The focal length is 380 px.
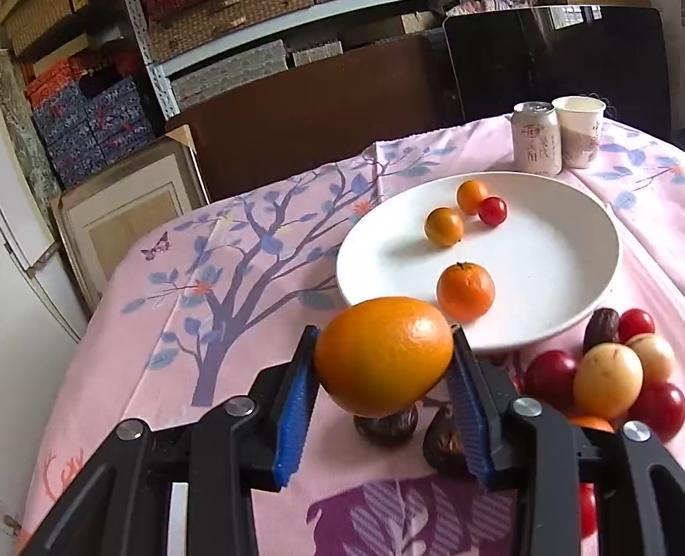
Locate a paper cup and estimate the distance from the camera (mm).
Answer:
(579, 129), 365 mm

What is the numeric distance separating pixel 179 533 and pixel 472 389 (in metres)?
0.245

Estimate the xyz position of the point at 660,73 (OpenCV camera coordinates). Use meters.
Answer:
(1.218, -0.771, 0.887)

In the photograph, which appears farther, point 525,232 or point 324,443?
point 525,232

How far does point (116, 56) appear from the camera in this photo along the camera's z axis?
1117mm

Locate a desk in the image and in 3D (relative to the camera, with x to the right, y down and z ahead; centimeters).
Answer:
[306,508], at (-2.6, 14.7, 20.6)

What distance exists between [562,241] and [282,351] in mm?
277

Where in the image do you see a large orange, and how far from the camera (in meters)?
(383,354), 0.095 meters

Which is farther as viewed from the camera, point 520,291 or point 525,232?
point 525,232

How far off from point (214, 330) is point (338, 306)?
0.133 m

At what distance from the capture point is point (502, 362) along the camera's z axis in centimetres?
24.5

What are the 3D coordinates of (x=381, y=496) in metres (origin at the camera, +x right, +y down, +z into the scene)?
(0.020, 0.134, 0.201)

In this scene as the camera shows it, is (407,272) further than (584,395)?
Yes

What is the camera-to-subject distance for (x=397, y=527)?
0.596 feet

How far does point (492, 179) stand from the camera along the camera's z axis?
38.8 centimetres

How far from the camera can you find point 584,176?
38.3 cm

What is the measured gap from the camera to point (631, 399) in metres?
0.151

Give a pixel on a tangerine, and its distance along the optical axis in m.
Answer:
(464, 291), 0.259 m

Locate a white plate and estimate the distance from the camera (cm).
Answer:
(558, 263), 29.3 cm

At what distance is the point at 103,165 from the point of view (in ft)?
3.840

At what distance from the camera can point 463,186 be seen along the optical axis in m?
0.376

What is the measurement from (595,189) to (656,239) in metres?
0.113

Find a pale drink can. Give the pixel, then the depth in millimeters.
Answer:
[537, 139], 380 millimeters
